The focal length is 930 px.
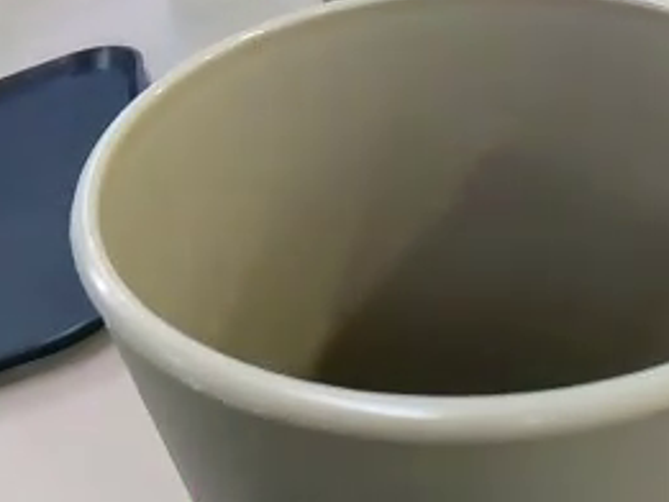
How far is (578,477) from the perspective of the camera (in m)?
0.062

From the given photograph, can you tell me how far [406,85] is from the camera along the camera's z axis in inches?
4.59

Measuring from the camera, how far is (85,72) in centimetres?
64.6

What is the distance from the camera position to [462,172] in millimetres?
122

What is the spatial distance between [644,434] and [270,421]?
0.026 metres

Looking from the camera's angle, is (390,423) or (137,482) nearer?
(390,423)

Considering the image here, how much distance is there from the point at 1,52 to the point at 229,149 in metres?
0.726

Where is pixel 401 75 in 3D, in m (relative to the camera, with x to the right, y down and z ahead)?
(0.008, -0.022, 0.116)

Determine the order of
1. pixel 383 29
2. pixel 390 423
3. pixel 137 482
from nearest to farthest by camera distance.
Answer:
pixel 390 423, pixel 383 29, pixel 137 482

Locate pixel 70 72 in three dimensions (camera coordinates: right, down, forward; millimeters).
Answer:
(-194, -128, 652)

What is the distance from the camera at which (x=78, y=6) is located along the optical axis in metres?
0.804

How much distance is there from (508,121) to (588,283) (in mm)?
26

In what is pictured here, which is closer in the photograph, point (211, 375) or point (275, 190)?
point (211, 375)

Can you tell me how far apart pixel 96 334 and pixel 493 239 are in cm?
30.2

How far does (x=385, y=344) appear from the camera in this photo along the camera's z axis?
13.5 cm

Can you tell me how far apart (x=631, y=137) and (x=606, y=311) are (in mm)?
27

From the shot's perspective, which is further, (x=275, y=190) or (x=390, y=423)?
(x=275, y=190)

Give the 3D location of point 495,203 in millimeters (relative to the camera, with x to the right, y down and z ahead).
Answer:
(22, -6, 124)

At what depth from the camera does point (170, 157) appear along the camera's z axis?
10.1cm

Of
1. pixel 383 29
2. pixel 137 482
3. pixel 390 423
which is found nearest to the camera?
pixel 390 423

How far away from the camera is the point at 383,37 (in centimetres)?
11.4

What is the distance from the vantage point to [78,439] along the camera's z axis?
348 millimetres

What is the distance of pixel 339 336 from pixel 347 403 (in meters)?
0.069
